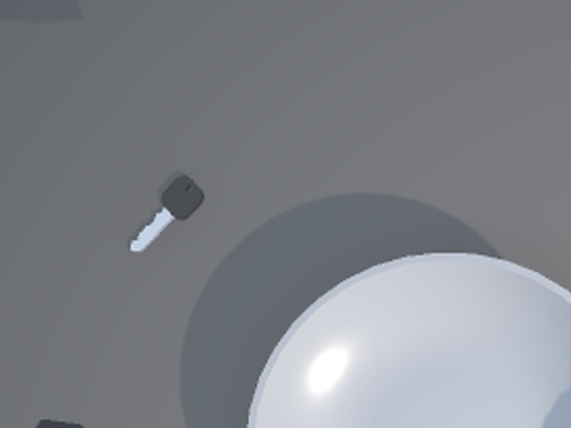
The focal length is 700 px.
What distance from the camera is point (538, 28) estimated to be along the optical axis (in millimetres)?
302

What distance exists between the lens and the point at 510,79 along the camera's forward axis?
0.30 m

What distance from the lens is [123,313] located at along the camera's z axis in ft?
1.06

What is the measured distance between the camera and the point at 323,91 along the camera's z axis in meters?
0.33
